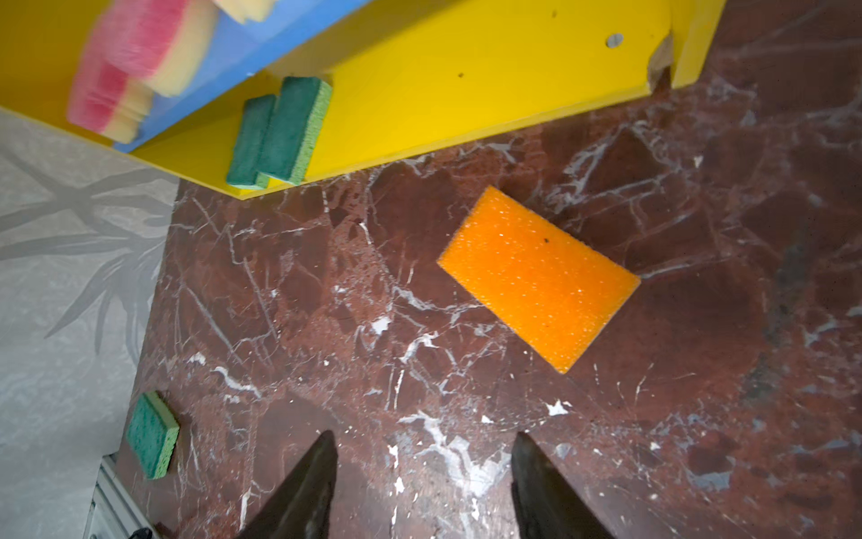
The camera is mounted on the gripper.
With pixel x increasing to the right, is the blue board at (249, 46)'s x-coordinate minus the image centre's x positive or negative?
negative
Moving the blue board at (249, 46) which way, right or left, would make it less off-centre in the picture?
right
